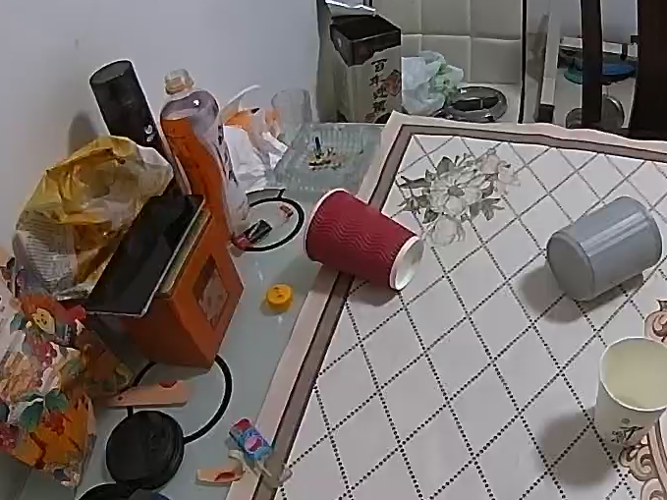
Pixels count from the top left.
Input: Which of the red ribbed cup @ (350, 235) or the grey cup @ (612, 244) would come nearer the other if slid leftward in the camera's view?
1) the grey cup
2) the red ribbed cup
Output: 1
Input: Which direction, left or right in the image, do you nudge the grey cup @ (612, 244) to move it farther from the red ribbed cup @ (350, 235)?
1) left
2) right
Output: 2
